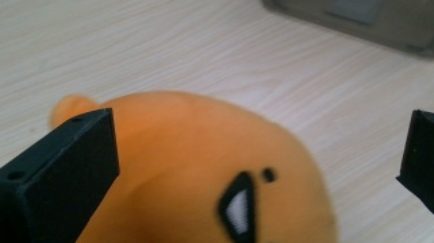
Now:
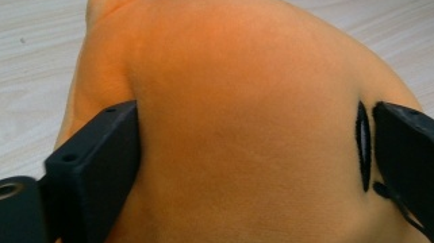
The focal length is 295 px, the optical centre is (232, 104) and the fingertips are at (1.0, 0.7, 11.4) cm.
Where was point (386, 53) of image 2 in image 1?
[332, 103]
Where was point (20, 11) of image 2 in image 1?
[29, 104]
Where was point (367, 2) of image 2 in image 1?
[315, 57]
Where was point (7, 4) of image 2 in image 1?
[19, 99]
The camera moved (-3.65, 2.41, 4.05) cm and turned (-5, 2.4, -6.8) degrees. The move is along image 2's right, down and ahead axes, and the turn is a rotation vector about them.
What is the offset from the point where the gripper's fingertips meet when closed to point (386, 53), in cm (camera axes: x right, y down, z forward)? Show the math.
In image 1: (332, 103)
Lens distortion: small
With the camera's turn undone = (332, 103) rotated by (5, -2.4, 6.8) degrees = (320, 88)
Parallax in x = 320 - 386 = -66 px
Pixels from centre = 320 - 232 = 88 px
Depth = (focal length × move right - pixels from centre × move ahead) / parallax = (295 × (-3.65) - 88 × 4.05) / (-66) = (-1076.75 - 356.4) / (-66) = -1433.15 / (-66) = 21.7 cm
Right of the camera = (x - centre x) × depth / focal length = (386 - 232) × 21.7 / 295 = 11.3 cm
Down from the camera = (y - centre y) × depth / focal length = (53 - 104) × 21.7 / 295 = -3.8 cm
From the fingertips = (right, down, depth) - fingertips = (11.3, -3.8, 21.7) - (1.0, 0.7, 11.4) = (10.3, -4.5, 10.3) cm
If I closed now, would that point be between the fingertips? no
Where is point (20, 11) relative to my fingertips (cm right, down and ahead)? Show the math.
In image 1: (29, 104)
Lens distortion: small
With the camera's turn undone = (29, 104) rotated by (5, -2.4, 6.8) degrees = (12, 52)
Parallax in y = 52 - 11 = 41 px
Pixels from centre = 52 - 104 = -52 px
Depth = (focal length × move down - pixels from centre × move ahead) / parallax = (295 × 2.41 - (-52) × 4.05) / 41 = (710.95 - (-210.6)) / 41 = 921.55 / 41 = 22.5 cm
Right of the camera ≈ -16.4 cm
Down from the camera ≈ -7.2 cm
From the fingertips = (right, down, depth) - fingertips = (-16.4, -7.2, 22.5) - (1.0, 0.7, 11.4) = (-17.4, -7.9, 11.1) cm
If I closed now, would that point be between the fingertips? no
